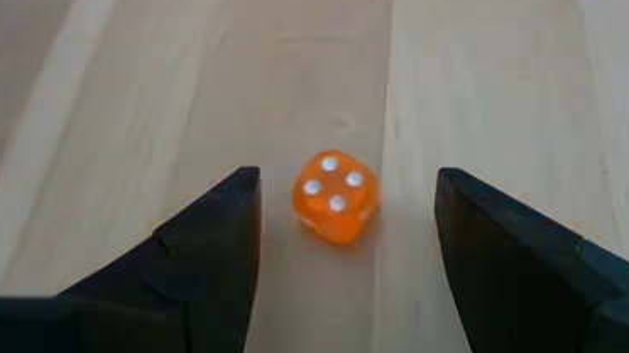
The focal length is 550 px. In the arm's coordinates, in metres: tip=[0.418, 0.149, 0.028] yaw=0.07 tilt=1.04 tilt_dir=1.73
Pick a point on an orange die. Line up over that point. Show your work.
Orange die: pixel (335, 201)
Where the gripper would land: (346, 208)
Gap right in the image ~ -0.002 m
Gap up in the image ~ 0.001 m
Image right, in the arm's axes = (cos(yaw), sin(yaw)) = (cos(0.07), sin(0.07)) = (0.998, 0.070)
Image up, in the arm's axes = (-sin(yaw), cos(yaw)) = (-0.070, 0.998)
Move = gap right * image right + gap up * image up = -0.002 * (0.998, 0.070) + 0.001 * (-0.070, 0.998) = (-0.002, 0.001) m
Target = tip + move = (0.418, 0.149) + (-0.002, 0.001) = (0.416, 0.150) m
Distance to move = sqrt((-0.002)**2 + 0.001**2) = 0.002 m
Lined up before moving (within 0.02 m)? 0.002 < 0.02, so yes
